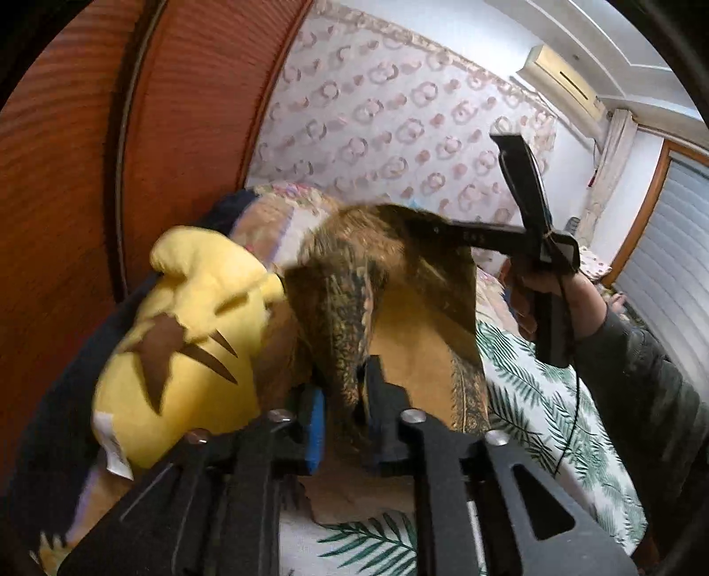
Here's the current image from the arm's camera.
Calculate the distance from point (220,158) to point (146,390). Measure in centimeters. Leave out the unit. 79.4
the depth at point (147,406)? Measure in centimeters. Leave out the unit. 17.7
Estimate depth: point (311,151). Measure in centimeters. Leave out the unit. 171.3
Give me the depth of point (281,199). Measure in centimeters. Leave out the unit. 103.2
